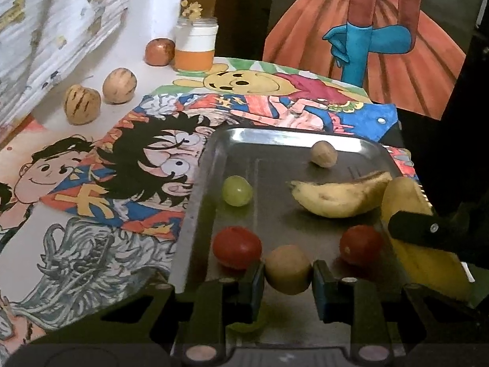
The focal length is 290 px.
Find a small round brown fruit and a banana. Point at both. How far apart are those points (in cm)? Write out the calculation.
Small round brown fruit: at (160, 49), depth: about 49.5 cm
Banana: at (358, 196), depth: about 23.8 cm
Difference across the image: about 42.6 cm
Depth difference = 49.5 - 23.8 = 25.7 cm
Straight-line distance = sqrt(difference across the image^2 + depth difference^2) = sqrt(42.6^2 + 25.7^2) = 49.8 cm
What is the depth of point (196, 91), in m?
0.431
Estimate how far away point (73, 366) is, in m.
0.044
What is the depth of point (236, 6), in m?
0.677
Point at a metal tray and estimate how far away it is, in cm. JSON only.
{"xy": [270, 158], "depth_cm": 30.8}
